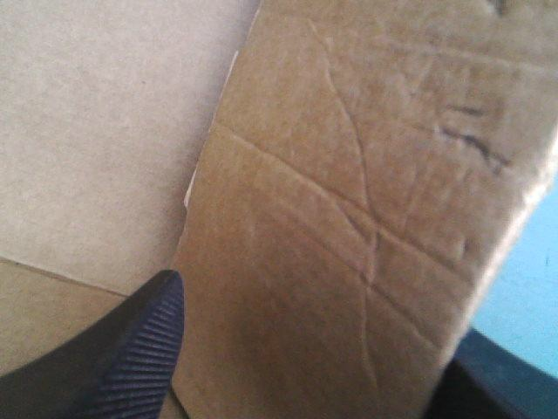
Estimate the camera's range to the surface at <541, 270>.
It's 18.7 cm away.
Find the distance between the surface at <506, 346> and the camera.
It's about 19.5 cm away.
From the surface at <541, 270>, how far is the surface at <506, 346>?
About 3.8 cm apart.
How far do you reckon the surface at <127, 81> is from the surface at <154, 171>?
I get 3.6 cm.
How far is the surface at <553, 362> located from the surface at <96, 315>?
Estimated: 20.1 cm.
In this photo, does the surface at <154, 171> lie less than 11 cm from the point the shot was taken from? True or false?
false
Guess how far the surface at <542, 244> is from the lens.
Depth: 18.5 cm.
distance camera the surface at <553, 362>
Its depth is about 19.6 cm.
